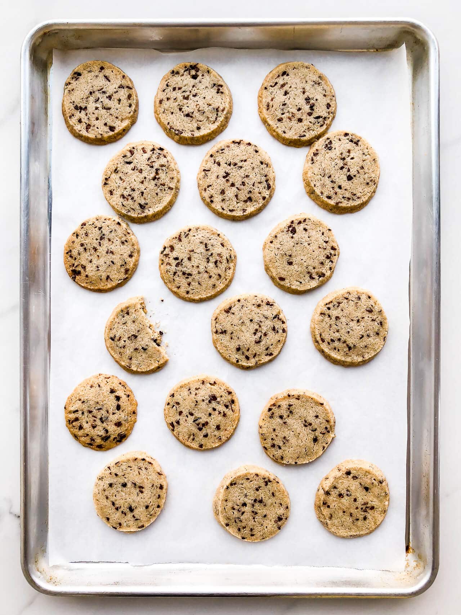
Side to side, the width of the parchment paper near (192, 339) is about 284 mm.
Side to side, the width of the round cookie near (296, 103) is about 62 mm.
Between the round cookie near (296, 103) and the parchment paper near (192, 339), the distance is 203 mm.
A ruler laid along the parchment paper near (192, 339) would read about 408 mm.
